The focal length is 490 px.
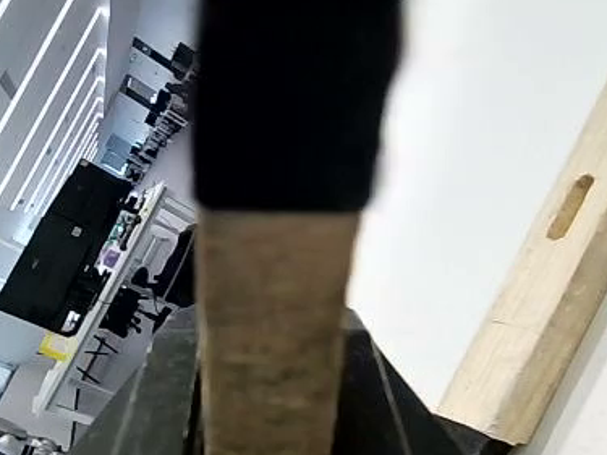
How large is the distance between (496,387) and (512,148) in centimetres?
16.5

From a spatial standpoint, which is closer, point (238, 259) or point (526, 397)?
point (238, 259)

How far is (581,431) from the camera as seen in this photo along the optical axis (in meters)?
0.193

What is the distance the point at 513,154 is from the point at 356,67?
0.300 metres

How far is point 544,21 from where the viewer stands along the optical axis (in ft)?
1.174

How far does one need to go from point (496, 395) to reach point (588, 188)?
0.336ft

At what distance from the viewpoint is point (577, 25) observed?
32.8 centimetres

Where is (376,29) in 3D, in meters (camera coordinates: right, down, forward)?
(0.005, -0.015, 0.039)

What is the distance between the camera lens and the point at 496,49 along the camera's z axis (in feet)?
1.288

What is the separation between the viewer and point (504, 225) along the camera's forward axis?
0.287m

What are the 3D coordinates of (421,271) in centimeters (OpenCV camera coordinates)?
(7.7, 2.9, 32.7)

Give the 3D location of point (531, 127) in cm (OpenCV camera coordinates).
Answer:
(13.5, -5.9, 31.2)

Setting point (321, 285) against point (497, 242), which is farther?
point (497, 242)

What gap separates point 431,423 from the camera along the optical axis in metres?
0.063

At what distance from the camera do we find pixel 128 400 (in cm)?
6.1

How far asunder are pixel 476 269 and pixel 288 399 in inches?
10.11

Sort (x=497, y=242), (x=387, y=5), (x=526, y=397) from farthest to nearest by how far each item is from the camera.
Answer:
(x=497, y=242)
(x=526, y=397)
(x=387, y=5)

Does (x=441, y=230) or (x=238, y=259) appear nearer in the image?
(x=238, y=259)

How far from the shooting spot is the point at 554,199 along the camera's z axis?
239 mm

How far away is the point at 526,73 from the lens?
0.346m

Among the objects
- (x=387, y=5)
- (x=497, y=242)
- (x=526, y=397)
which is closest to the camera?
(x=387, y=5)

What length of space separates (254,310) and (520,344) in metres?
0.193

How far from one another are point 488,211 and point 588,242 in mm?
92
